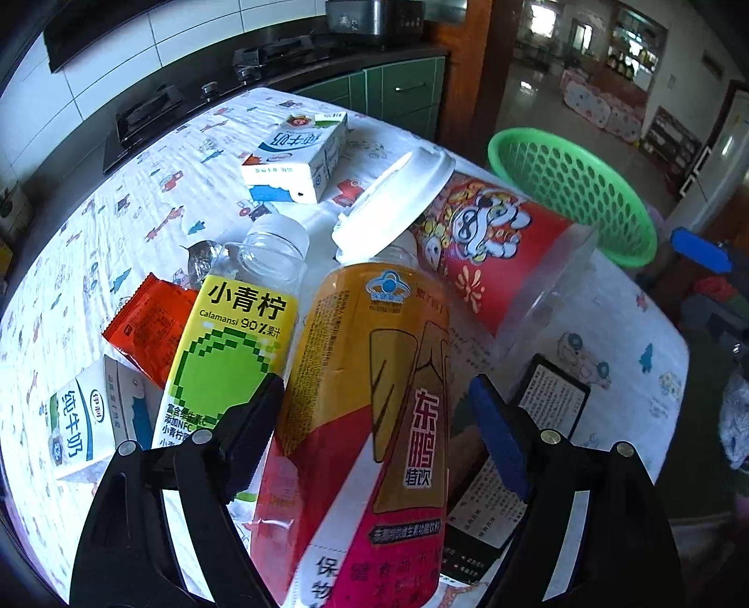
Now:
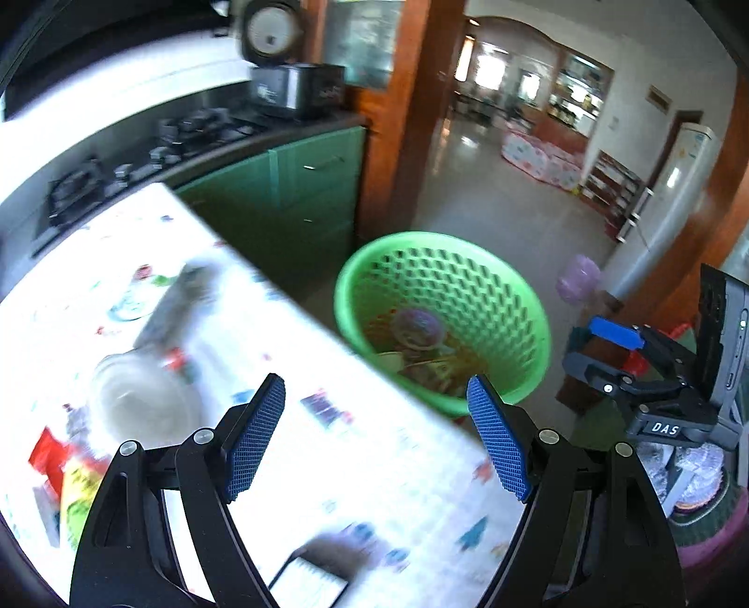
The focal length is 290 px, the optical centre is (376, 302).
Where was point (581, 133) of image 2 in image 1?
[639, 88]
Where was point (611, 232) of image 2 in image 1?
[670, 189]
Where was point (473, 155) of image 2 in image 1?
[531, 101]
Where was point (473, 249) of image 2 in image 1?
[582, 151]
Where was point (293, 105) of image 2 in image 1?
[377, 32]
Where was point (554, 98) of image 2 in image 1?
[611, 50]
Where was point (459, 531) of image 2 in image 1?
[637, 353]
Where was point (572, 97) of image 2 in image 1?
[629, 50]
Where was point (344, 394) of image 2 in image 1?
hidden
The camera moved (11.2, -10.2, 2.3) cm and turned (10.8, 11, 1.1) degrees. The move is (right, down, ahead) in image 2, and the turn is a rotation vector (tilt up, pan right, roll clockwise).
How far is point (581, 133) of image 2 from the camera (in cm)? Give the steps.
Match in image 1: (639, 88)
Lens distortion: too large to triangulate
Depth by eye ≈ 291.0 cm
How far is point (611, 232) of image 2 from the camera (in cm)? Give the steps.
Match in image 1: (670, 189)
Lens distortion: too large to triangulate
Depth by eye ≈ 254.6 cm
